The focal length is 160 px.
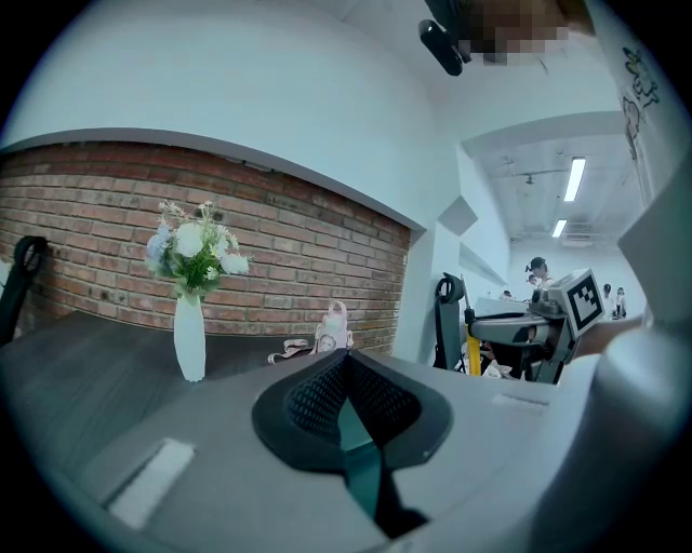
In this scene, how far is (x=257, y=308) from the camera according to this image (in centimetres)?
58.6

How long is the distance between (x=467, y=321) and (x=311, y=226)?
0.647 m

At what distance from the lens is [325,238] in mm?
727

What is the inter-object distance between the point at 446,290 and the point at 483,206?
155.7 cm

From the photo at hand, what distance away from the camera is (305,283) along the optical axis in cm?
69.1

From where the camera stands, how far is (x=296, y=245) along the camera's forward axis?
25.83 inches

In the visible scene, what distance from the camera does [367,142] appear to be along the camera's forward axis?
64.2 centimetres

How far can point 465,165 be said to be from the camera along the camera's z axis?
85.8 cm

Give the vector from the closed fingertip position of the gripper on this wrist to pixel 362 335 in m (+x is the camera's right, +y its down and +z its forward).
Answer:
(0.075, 0.302, 0.785)

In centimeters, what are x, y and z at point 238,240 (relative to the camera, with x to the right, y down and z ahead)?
(-40.4, -12.2, 52.9)

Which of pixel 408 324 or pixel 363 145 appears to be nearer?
pixel 363 145

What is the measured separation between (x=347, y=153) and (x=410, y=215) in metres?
0.464

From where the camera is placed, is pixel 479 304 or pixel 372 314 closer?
pixel 372 314

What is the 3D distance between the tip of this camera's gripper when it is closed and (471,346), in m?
0.199

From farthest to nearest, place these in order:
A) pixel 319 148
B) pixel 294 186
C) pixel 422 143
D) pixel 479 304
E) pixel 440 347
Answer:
1. pixel 479 304
2. pixel 422 143
3. pixel 440 347
4. pixel 294 186
5. pixel 319 148

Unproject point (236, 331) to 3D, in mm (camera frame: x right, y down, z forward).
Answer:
(-433, 225, 541)

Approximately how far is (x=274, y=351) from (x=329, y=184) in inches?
26.39

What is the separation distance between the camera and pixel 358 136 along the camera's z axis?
61.3cm

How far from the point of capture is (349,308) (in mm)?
832

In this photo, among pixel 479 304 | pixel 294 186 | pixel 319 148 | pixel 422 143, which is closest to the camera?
pixel 319 148

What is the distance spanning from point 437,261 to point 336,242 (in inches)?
25.18

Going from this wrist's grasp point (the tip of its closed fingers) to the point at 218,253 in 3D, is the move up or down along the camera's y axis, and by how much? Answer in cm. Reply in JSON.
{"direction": "up", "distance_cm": 8.9}

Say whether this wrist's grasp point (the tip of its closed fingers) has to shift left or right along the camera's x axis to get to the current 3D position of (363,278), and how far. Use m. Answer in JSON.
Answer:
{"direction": "right", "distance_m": 0.076}

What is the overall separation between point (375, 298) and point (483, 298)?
5.178ft

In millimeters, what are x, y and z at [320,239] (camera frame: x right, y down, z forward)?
(-123, -153, 713)

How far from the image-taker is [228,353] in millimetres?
417
